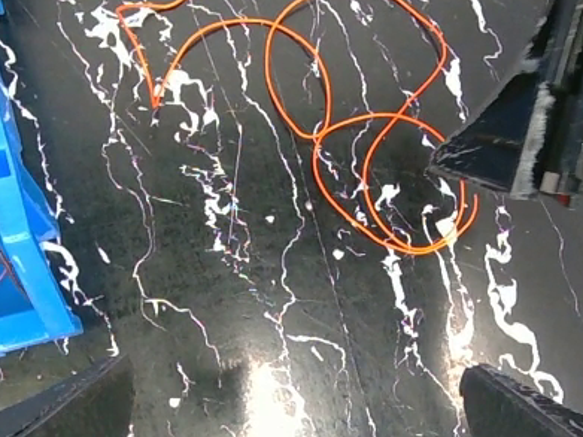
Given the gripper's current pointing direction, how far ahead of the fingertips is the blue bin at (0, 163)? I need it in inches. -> 4.1 inches
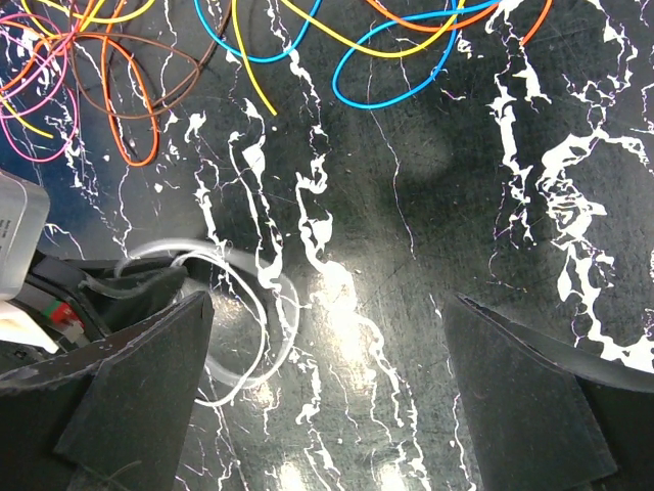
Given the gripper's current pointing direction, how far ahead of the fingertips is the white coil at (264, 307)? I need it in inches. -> 2.6 inches
